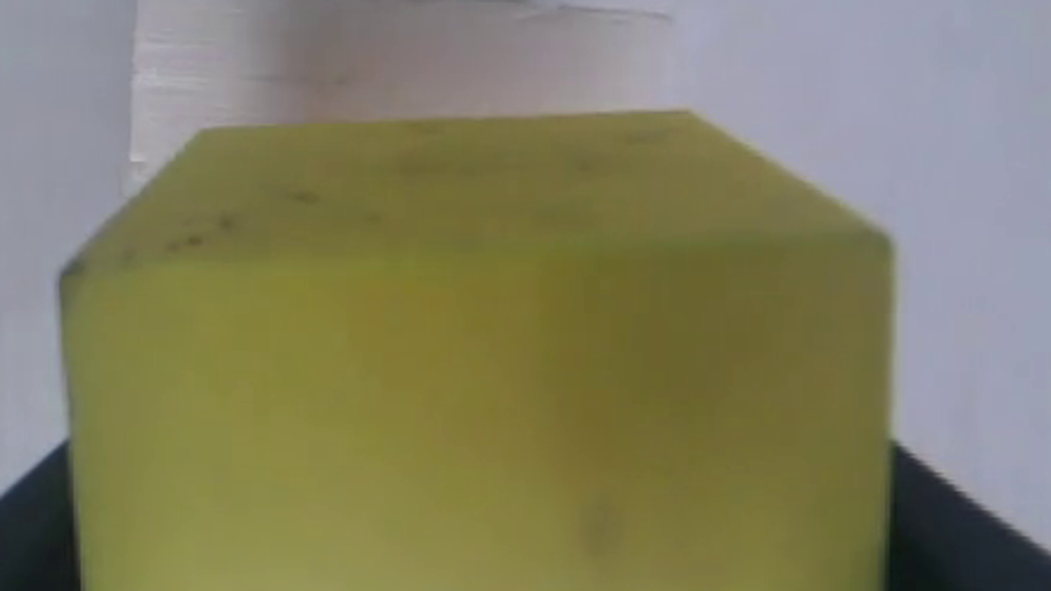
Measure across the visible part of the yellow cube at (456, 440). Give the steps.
Actual span ≈ 5.6 cm
Edges: (72, 440), (890, 440)
Span in pixels = 890 - 72 = 818 px
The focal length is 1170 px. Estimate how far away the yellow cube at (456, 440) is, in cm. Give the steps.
Depth = focal length * actual span / span in pixels = 1170 * 5.6 / 818 = 8.0 cm
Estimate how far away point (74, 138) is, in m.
0.241
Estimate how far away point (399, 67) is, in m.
0.174
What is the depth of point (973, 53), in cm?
28.5
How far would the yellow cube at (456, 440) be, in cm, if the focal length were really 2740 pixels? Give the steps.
Depth = focal length * actual span / span in pixels = 2740 * 5.6 / 818 = 18.8 cm
